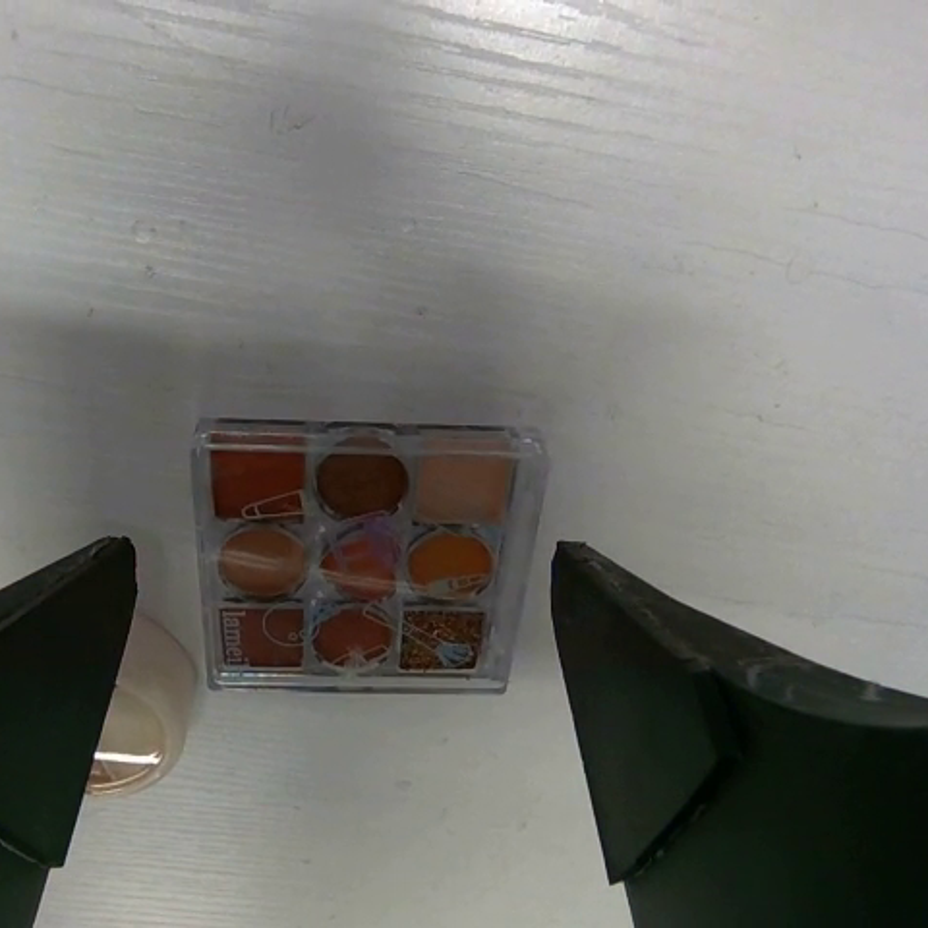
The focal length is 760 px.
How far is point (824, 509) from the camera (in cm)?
16.9
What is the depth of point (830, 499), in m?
0.168
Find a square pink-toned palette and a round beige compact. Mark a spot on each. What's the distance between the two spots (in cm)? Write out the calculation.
Square pink-toned palette: pixel (362, 557), depth ≈ 16.5 cm
Round beige compact: pixel (136, 716), depth ≈ 17.4 cm
Gap in the image plane ≈ 6.4 cm
Depth gap = 17.4 - 16.5 = 0.9 cm
Total distance = sqrt(gap in the image plane^2 + depth gap^2) = sqrt(6.4^2 + 0.9^2) = 6.5 cm
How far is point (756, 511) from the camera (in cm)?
16.9
